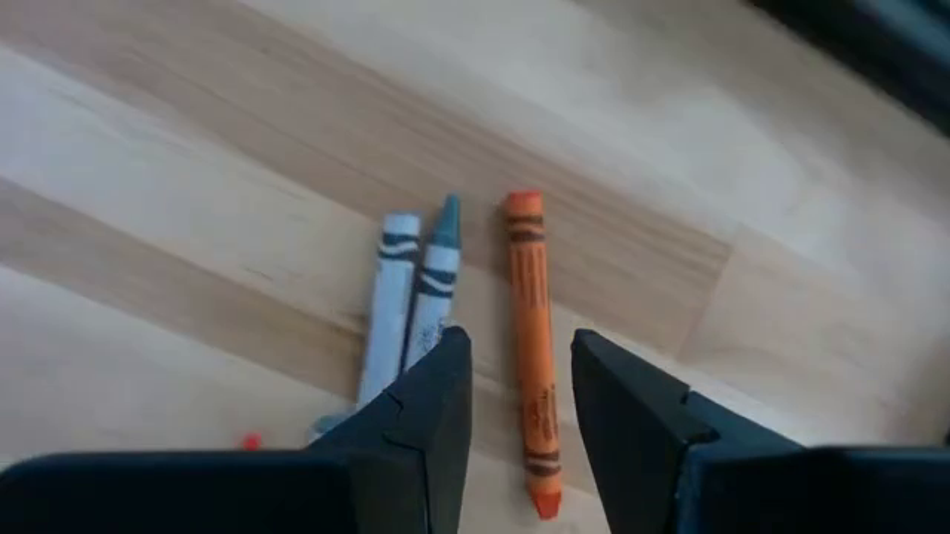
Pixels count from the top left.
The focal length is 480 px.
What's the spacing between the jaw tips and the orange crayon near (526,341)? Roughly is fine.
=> ~15 millimeters
